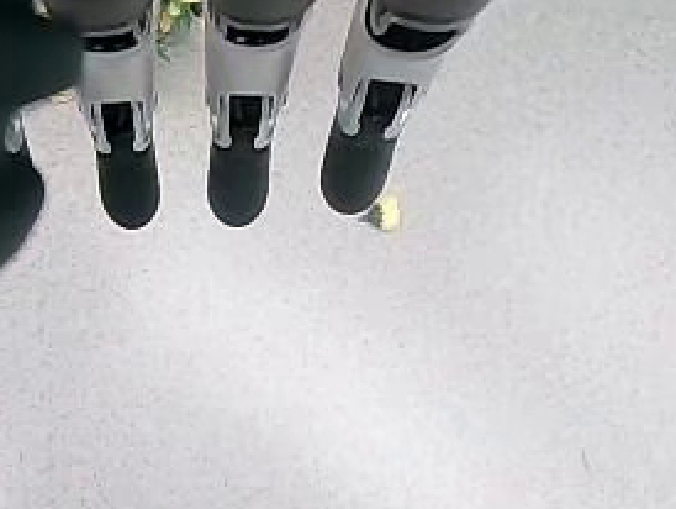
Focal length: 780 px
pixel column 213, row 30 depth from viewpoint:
16 centimeters
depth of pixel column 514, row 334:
71 centimeters
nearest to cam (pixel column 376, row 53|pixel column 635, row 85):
Pixel column 376, row 53
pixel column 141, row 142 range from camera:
18 centimeters
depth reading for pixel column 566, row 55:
82 centimeters
